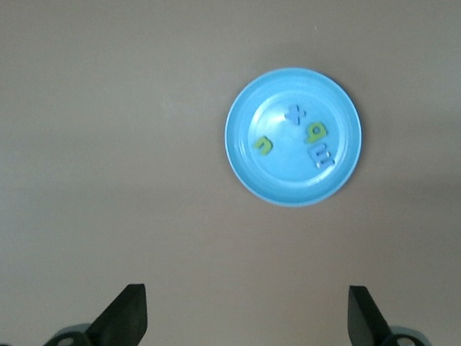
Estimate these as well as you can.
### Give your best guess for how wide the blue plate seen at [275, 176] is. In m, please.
0.201 m

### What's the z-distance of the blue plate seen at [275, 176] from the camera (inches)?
20.9 in

